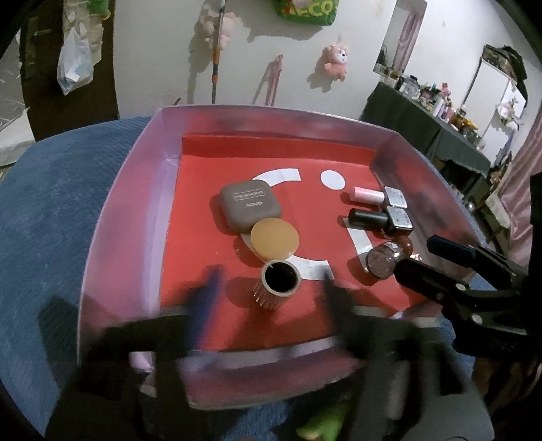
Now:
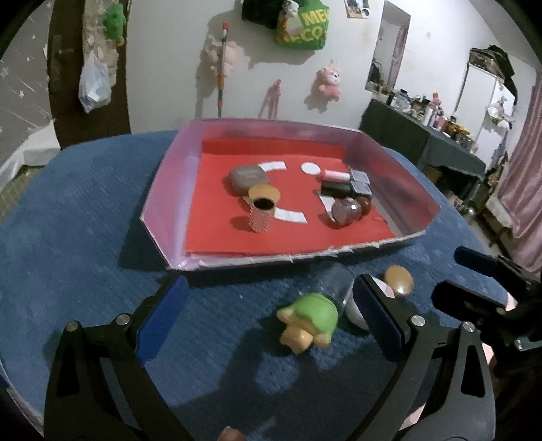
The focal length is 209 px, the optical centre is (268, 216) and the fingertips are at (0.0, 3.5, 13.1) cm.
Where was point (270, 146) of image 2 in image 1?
[277, 145]
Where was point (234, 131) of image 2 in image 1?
[227, 123]
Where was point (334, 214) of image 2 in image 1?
[370, 263]
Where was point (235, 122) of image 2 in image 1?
[228, 110]
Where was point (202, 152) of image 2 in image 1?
[182, 153]
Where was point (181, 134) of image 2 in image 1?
[149, 130]
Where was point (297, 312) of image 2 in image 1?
[327, 440]
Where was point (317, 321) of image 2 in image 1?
out of view
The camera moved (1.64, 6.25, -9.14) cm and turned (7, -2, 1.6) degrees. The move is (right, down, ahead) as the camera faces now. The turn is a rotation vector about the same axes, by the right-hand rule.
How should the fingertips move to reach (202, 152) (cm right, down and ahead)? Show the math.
Match in image 1: (182, 153)
Lens distortion: small
Without the rotation = (182, 153) rotated by (-7, 2, -1.6) degrees = (191, 183)
Shift in y = 183 - 152 = 31 px
Pixels from centre = 183 - 216 = -33 px
Depth = (focal length × move down - pixels from centre × move ahead) / shift = (209 × 6.25 - (-33) × (-9.14)) / 31 = (1306.25 - 301.62) / 31 = 1004.63 / 31 = 32.4 cm
Right of the camera ≈ -11.0 cm
Down from the camera ≈ -10.6 cm
From the fingertips = (right, down, depth) - fingertips = (-11.0, -10.6, 32.4) - (0.0, 3.5, 13.1) = (-11.0, -14.1, 19.3) cm
Between the fingers? no
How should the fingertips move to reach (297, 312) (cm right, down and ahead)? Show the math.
Match in image 1: (327, 440)
Lens distortion: too large to triangulate
Depth by eye ≈ 13.7 cm
Right of the camera ≈ 2.1 cm
Down from the camera ≈ 6.8 cm
From the fingertips = (right, down, depth) - fingertips = (2.1, 6.8, 13.7) - (0.0, 3.5, 13.1) = (2.1, 3.3, 0.6) cm
Between the fingers? no
